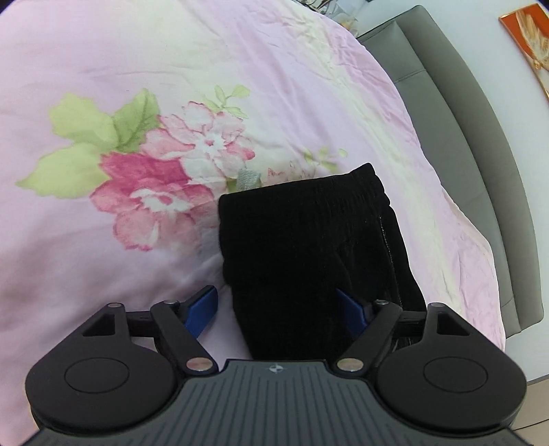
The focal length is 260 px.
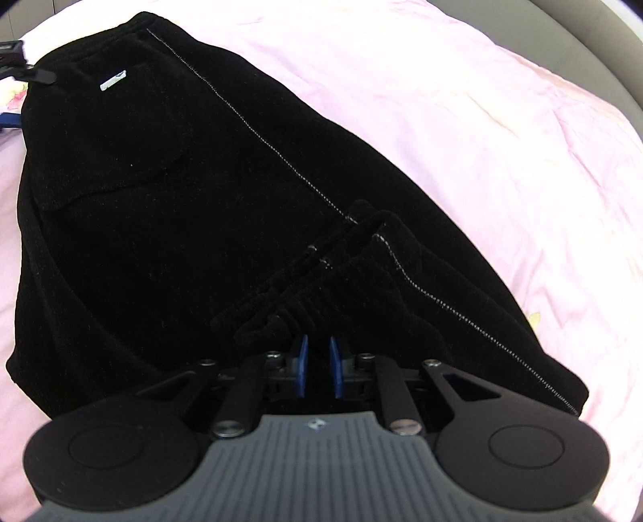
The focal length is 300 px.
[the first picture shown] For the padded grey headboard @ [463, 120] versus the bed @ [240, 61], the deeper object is the padded grey headboard.
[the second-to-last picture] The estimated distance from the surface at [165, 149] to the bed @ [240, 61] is fifteen centimetres.
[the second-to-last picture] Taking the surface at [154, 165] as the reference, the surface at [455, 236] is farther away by sixty-eight centimetres.
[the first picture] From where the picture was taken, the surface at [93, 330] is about seven centimetres away.
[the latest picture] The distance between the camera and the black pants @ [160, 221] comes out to sixteen centimetres.
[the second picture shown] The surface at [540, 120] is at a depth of forty centimetres.
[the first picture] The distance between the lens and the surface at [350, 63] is fifty-eight centimetres.
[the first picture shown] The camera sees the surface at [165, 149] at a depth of fourteen centimetres.
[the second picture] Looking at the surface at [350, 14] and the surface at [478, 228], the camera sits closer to the surface at [478, 228].
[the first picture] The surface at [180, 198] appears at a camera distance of fourteen centimetres.
